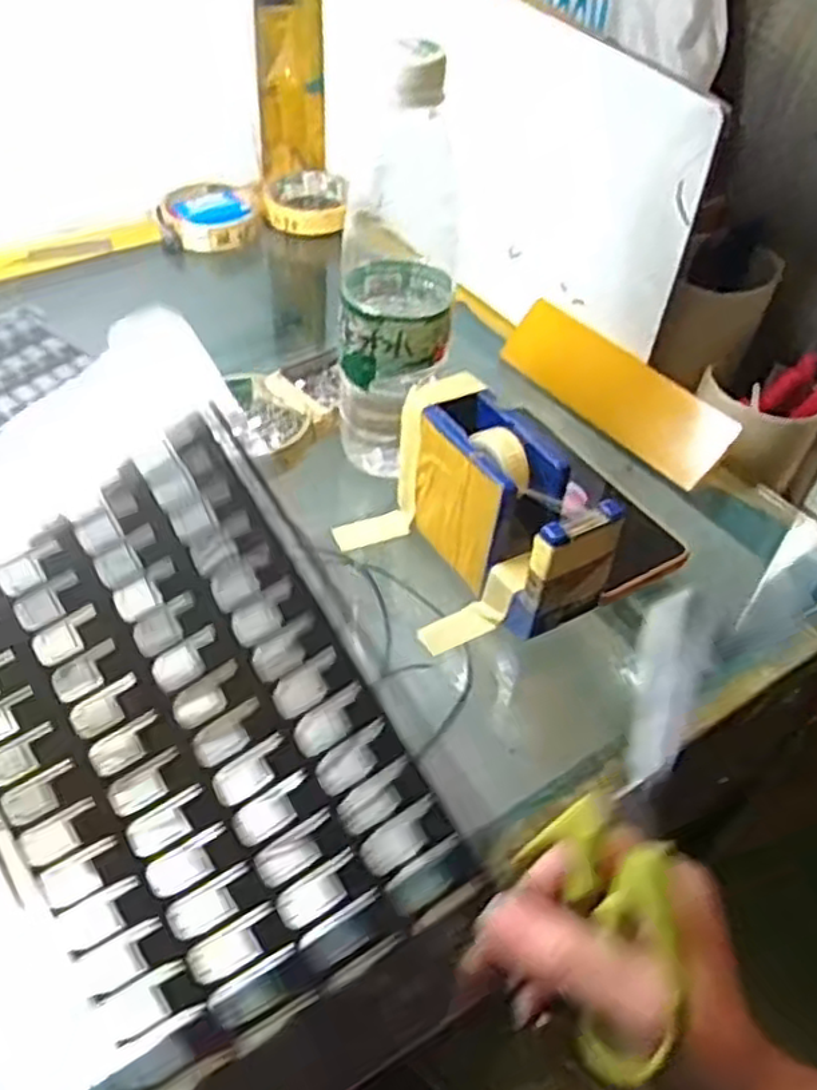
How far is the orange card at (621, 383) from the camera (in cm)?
58.1
